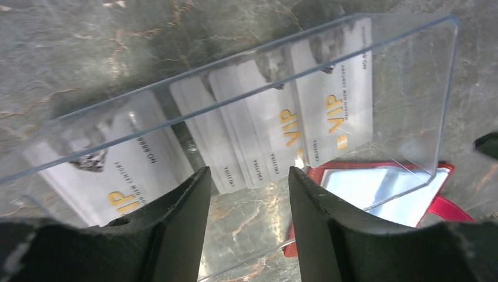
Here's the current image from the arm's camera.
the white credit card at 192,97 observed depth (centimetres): 15
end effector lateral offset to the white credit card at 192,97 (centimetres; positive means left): 3
